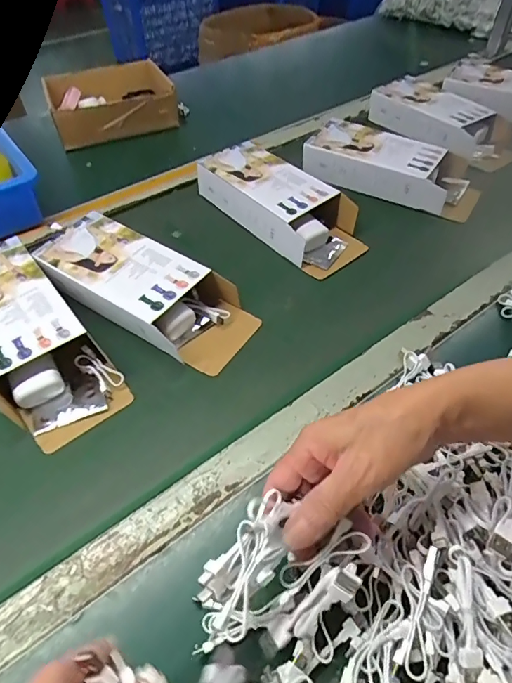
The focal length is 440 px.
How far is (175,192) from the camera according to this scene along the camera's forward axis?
67.7 cm

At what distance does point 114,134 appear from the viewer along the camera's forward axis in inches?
30.48

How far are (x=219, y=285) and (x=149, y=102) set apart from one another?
0.44 meters

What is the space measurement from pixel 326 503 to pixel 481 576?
0.462ft

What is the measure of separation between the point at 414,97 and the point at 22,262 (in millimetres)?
673

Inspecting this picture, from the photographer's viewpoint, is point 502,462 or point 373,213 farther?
point 373,213

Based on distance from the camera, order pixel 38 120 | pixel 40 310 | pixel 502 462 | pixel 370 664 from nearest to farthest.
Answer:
pixel 370 664
pixel 502 462
pixel 40 310
pixel 38 120

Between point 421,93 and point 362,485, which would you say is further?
point 421,93

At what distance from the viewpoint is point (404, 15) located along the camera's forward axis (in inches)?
46.11

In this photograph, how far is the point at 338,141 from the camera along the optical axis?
0.66 m

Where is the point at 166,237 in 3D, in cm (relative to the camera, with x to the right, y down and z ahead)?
(-12.4, -14.5, 61.9)

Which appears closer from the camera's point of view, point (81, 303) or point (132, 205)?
point (81, 303)

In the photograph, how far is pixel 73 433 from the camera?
1.385 feet

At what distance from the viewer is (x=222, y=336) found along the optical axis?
492mm

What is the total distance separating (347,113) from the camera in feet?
2.69

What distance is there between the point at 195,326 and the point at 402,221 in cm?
36.0

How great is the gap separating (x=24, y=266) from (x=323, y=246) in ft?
1.17

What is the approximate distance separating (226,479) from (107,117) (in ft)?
2.15

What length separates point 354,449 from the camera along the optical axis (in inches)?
10.35

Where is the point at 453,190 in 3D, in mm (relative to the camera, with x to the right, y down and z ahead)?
(290, -222, 650)

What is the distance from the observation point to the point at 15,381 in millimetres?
425

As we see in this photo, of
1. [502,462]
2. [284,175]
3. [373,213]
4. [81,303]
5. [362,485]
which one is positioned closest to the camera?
[362,485]

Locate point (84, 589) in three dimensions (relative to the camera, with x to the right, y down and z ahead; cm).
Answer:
(-12.9, 18.7, 33.5)
